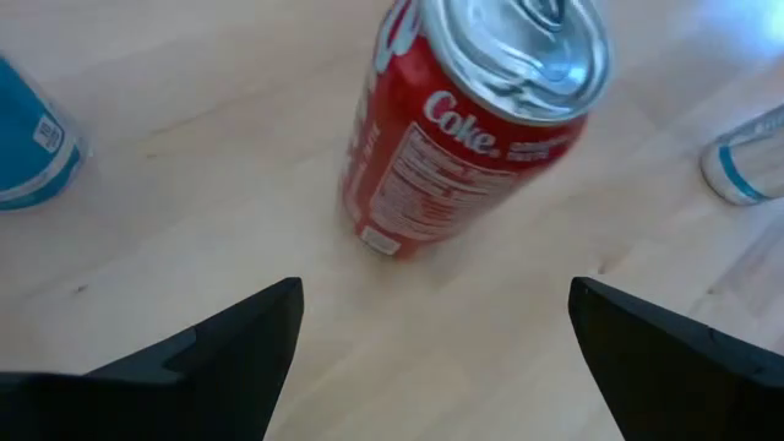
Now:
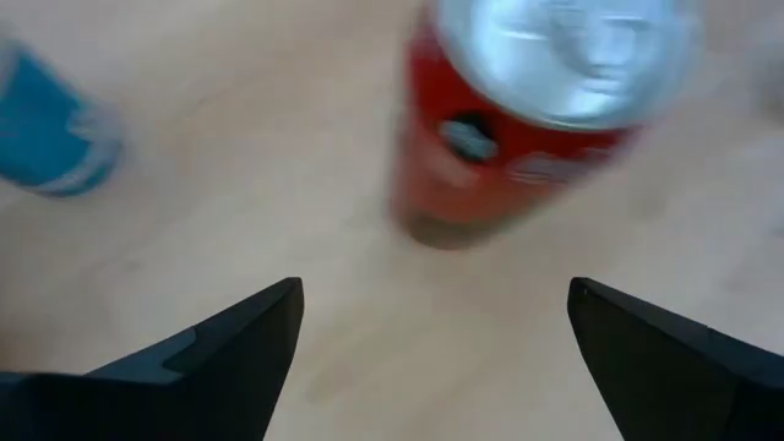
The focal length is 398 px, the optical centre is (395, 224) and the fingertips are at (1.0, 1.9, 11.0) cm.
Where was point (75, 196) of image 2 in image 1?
[21, 211]
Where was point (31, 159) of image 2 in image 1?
out of view
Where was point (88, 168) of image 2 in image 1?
[43, 182]
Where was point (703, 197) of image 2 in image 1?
[647, 253]
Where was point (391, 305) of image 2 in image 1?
[356, 335]
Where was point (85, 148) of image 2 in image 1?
[46, 161]
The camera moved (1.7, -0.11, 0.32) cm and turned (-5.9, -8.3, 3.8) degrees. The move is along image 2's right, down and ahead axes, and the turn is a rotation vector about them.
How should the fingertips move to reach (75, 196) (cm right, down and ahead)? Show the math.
In image 1: (21, 211)
Lens distortion: small
Without the rotation = (21, 211) rotated by (5.9, 8.3, -3.8) degrees = (114, 194)
Parallax in x = 114 - 75 = 39 px
Pixels from centre = 114 - 395 = -281 px
Depth = (focal length · move right - pixels from centre · move ahead) / parallax = (398 · 1.7 - (-281) · 0.32) / 39 = (676.6 - (-89.92)) / 39 = 766.52 / 39 = 19.7 cm
Right of the camera ≈ -16.1 cm
Down from the camera ≈ -1.4 cm
Offset = (right, down, depth) - fingertips = (-16.1, -1.4, 19.7) - (1.0, 1.9, 11.0) = (-17.1, -3.3, 8.7) cm
Would the fingertips close on that exact spot? no
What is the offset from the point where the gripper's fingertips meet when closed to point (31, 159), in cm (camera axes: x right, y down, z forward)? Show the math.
In image 1: out of view, so can't triangulate
Estimated depth ≈ 15.8 cm
Right of the camera ≈ -14.7 cm
Down from the camera ≈ -2.6 cm
Offset = (right, down, depth) - fingertips = (-14.7, -2.6, 15.8) - (1.0, 1.9, 11.0) = (-15.7, -4.5, 4.8) cm
Would the fingertips close on that exact spot? no
